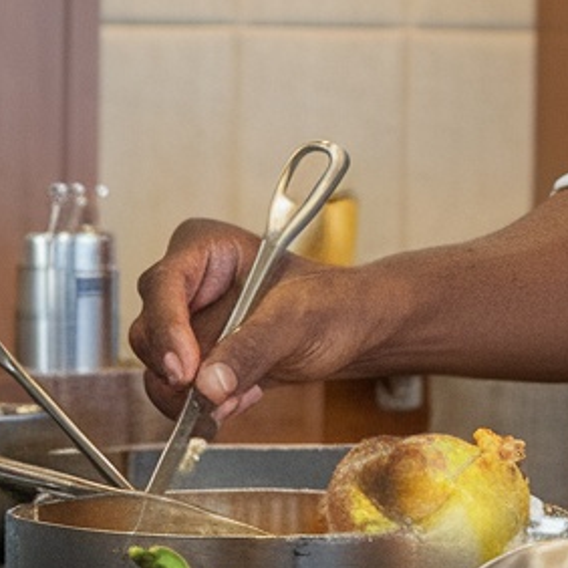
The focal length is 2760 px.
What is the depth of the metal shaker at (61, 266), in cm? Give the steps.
Edge pixels: (66, 182), (65, 373)
Real size ≈ 31.2 cm
Size in pixels = sqrt((66 - 65)^2 + (373 - 182)^2) = 191 px
Depth = focal length * real size / size in pixels = 2760 * 31.2 / 191 = 450.8 cm
